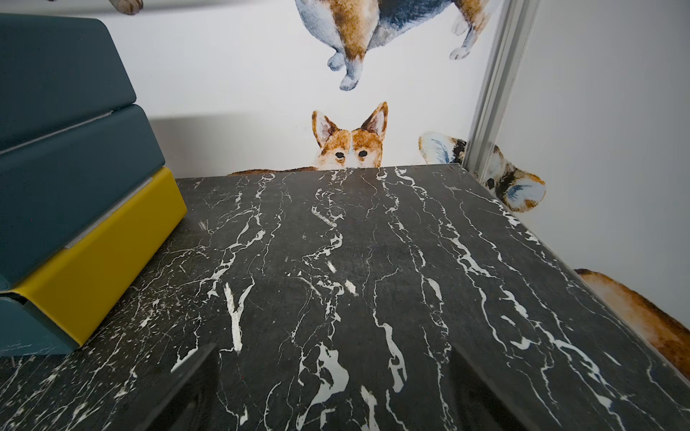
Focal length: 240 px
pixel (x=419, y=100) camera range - 17.8 in
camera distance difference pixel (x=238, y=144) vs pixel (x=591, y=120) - 8.5 in
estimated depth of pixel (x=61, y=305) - 7.6 in
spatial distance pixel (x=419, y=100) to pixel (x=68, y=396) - 22.2 in
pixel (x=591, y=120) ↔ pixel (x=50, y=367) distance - 22.3 in
